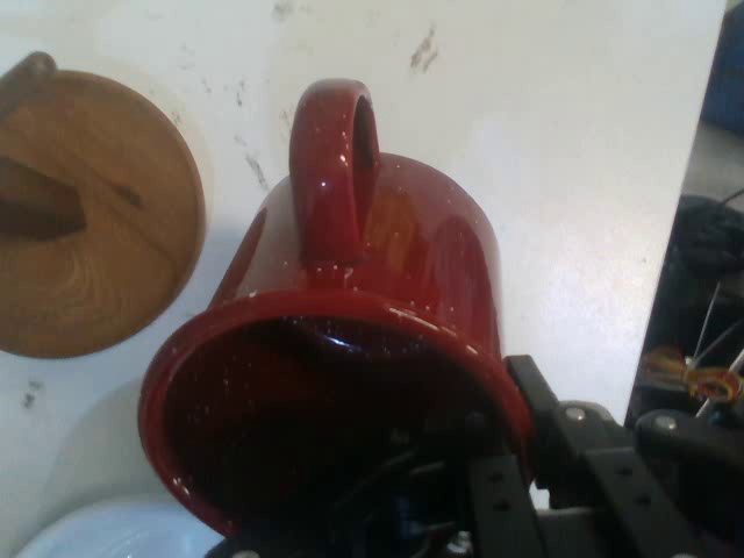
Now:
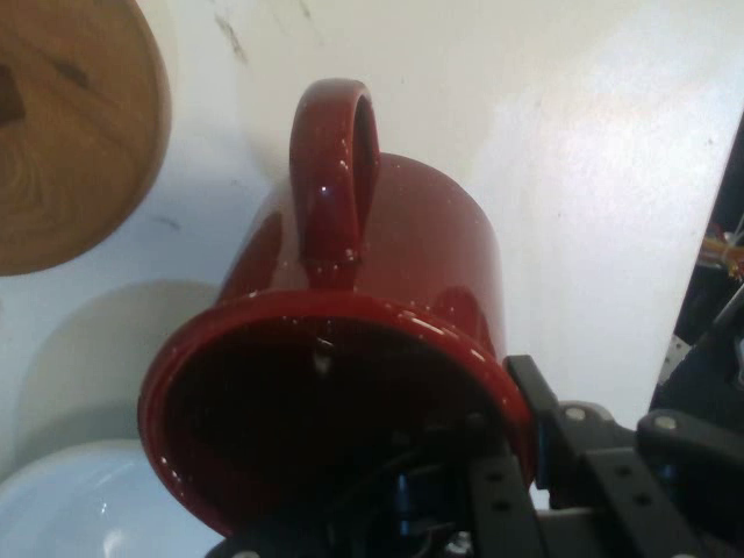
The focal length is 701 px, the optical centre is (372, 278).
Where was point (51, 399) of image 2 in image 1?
[79, 473]
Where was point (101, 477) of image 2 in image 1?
[123, 538]
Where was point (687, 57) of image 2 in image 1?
[621, 193]
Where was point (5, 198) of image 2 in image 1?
[61, 294]
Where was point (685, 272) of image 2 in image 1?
[632, 367]
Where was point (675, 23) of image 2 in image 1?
[610, 168]
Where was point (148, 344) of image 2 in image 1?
hidden
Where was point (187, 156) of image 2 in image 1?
[216, 263]
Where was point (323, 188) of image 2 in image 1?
moved
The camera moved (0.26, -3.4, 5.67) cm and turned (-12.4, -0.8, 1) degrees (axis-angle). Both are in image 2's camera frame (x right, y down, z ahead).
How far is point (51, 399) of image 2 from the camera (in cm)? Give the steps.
In image 1: (79, 473)
Lens distortion: small
Without the rotation = (79, 473) rotated by (12.4, 0.8, -1) degrees = (103, 321)
Disparity in y = 321 - 399 = -78 px
Pixels from centre = 321 - 278 = 43 px
Depth = (focal length * move down - pixels from centre * move ahead) / disparity = (701 * (-3.4) - 43 * 5.67) / (-78) = (-2383.4 - 243.81) / (-78) = -2627.21 / (-78) = 33.7 cm
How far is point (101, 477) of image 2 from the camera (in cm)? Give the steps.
In image 1: (123, 538)
Lens distortion: small
Without the rotation = (123, 538) rotated by (12.4, 0.8, -1) degrees = (150, 379)
Disparity in y = 379 - 477 = -98 px
Pixels from centre = 379 - 278 = 101 px
Depth = (focal length * move down - pixels from centre * move ahead) / disparity = (701 * (-3.4) - 101 * 5.67) / (-98) = (-2383.4 - 572.67) / (-98) = -2956.07 / (-98) = 30.2 cm
